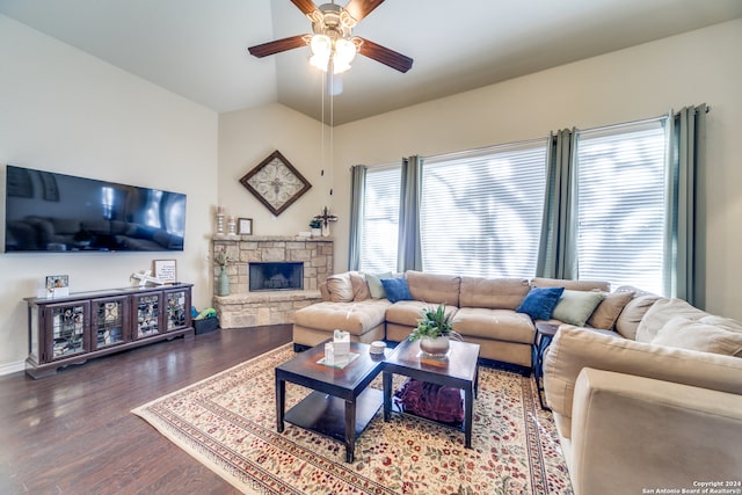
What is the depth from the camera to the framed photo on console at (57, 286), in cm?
262.7
